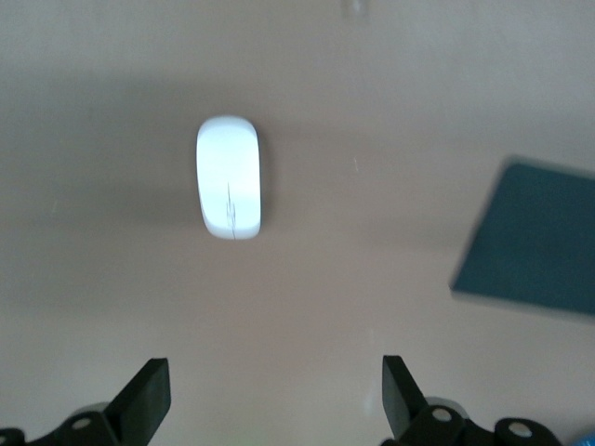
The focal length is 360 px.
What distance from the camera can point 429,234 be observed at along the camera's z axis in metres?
0.374

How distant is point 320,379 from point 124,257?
28.2 centimetres

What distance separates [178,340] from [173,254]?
4.77 inches

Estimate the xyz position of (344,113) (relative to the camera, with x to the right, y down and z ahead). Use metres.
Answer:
(0.039, -0.101, 0.322)

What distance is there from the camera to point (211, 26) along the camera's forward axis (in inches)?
11.48

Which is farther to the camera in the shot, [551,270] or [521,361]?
[521,361]

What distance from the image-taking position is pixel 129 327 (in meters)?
0.427

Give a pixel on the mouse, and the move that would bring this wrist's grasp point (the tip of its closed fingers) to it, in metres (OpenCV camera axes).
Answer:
(229, 177), offset (-0.055, -0.108, 0.169)

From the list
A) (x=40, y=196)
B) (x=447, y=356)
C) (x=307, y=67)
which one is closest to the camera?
(x=307, y=67)

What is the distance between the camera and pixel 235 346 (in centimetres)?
43.9

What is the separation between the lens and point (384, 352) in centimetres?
44.4

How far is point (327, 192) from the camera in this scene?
13.95 inches

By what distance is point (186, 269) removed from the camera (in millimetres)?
392

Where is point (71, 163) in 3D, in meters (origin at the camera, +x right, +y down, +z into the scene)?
(-0.219, -0.061, 0.341)

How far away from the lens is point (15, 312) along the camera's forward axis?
418 mm

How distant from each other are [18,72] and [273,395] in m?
0.445

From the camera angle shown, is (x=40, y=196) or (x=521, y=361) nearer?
(x=40, y=196)

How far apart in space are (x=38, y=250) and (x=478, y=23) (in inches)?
18.67
